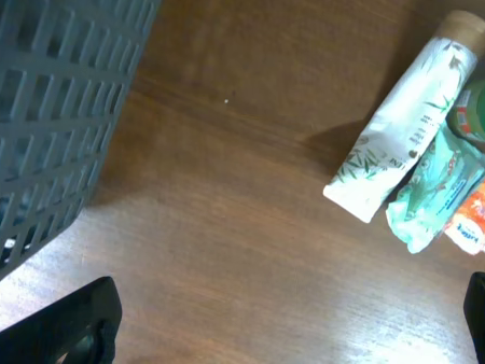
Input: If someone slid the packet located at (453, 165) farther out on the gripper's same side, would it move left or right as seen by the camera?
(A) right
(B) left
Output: A
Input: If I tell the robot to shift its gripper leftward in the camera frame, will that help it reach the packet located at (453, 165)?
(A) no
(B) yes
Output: A
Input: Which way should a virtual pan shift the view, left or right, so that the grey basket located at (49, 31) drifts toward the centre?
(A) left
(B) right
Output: A
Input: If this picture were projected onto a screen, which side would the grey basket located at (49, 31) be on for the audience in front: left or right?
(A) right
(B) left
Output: B
